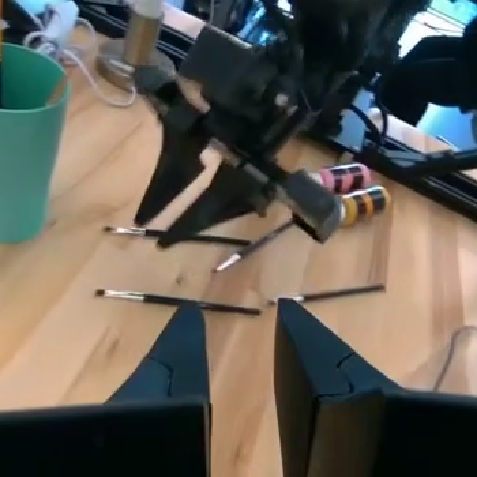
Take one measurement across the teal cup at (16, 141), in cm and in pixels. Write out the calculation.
Actual span ≈ 12.4 cm
Edge pixels: (1, 72), (36, 234)
Span in pixels = sqrt((36 - 1)^2 + (234 - 72)^2) = 166 px
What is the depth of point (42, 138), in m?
0.282
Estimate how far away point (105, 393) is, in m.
0.300
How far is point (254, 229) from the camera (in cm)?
44.7
